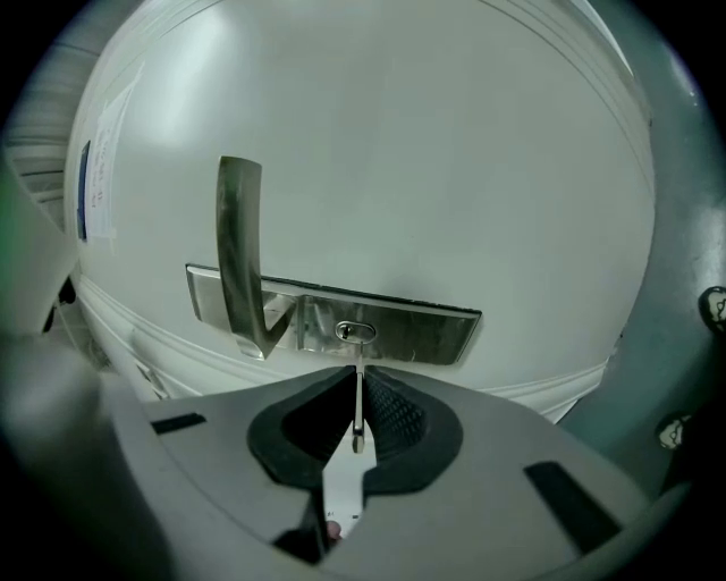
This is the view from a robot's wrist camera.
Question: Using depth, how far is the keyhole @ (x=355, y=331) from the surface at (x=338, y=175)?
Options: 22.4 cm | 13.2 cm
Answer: 13.2 cm

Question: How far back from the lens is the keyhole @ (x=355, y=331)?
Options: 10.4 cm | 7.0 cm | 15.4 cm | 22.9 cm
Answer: 15.4 cm

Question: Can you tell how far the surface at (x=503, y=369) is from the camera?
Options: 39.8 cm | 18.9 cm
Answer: 18.9 cm

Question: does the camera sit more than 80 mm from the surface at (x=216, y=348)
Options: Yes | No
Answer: Yes

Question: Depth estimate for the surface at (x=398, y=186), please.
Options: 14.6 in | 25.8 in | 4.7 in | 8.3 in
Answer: 4.7 in

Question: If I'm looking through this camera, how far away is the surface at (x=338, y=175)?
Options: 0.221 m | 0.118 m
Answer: 0.118 m

